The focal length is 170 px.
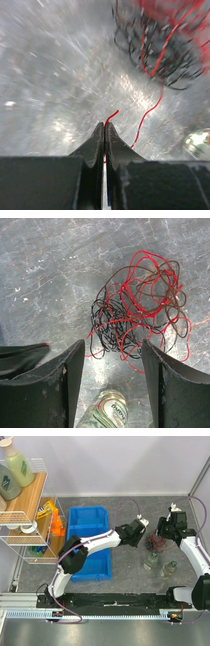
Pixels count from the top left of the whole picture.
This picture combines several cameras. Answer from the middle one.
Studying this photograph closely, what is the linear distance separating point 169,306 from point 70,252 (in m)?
0.185

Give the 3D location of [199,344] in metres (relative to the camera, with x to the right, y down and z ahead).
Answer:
(0.144, 0.033, 0.251)

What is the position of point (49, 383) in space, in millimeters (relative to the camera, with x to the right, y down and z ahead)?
(-23, 25, 72)

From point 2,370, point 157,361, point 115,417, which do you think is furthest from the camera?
point 115,417

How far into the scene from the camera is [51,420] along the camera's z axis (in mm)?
76

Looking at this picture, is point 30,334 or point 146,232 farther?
point 30,334

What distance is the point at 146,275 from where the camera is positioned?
259 millimetres

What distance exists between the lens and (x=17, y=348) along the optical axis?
0.211 m

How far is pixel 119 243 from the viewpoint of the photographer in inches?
10.40

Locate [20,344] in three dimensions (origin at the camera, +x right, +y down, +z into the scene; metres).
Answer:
(-0.165, 0.043, 0.344)

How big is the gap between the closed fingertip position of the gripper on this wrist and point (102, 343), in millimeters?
145

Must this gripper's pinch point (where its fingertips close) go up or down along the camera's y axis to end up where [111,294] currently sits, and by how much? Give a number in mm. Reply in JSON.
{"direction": "up", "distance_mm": 64}

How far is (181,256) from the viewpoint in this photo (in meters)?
0.241

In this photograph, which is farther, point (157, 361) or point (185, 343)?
point (185, 343)

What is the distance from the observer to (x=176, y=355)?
263 mm

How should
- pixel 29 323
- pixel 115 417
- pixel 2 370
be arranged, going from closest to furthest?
pixel 2 370 < pixel 115 417 < pixel 29 323

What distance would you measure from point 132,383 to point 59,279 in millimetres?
220

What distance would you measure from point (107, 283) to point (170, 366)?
0.698 feet

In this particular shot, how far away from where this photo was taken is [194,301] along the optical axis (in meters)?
0.245

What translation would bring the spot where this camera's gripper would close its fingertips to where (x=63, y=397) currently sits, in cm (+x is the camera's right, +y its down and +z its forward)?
(-2.9, 2.1, -5.9)

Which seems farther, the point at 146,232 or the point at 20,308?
the point at 20,308

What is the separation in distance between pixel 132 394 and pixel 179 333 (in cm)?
13.2

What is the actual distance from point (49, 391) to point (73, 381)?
4.1 centimetres

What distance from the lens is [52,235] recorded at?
294mm

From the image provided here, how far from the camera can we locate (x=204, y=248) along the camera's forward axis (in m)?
0.232

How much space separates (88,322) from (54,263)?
11.7 centimetres

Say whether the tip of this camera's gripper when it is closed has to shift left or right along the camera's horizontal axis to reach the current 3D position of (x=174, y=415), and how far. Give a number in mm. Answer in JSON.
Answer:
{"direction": "right", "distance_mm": 23}
